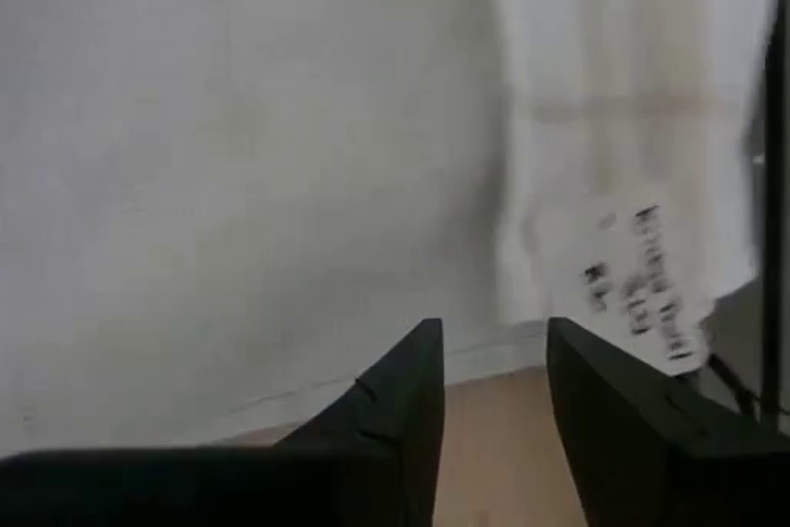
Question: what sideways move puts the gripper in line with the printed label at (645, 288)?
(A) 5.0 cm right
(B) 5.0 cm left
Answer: (A) 5.0 cm right

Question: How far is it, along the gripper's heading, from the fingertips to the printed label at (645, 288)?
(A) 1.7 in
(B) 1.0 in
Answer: (A) 1.7 in

